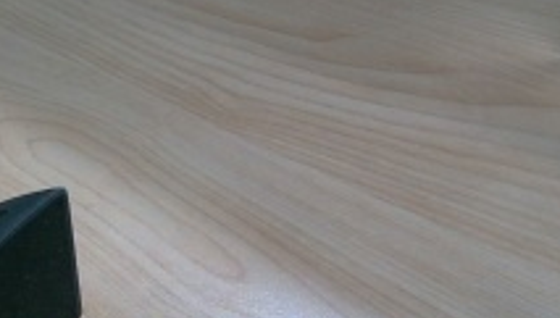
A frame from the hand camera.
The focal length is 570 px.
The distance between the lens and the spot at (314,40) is 24.2 cm.
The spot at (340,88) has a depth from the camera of 21.3 cm.
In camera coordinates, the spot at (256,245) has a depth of 15.6 cm.
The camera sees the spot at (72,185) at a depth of 17.9 cm.
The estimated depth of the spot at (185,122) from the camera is 20.1 cm.
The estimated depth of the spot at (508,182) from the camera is 17.0 cm.
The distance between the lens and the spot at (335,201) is 16.8 cm.
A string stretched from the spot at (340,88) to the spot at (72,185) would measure 9.9 cm.
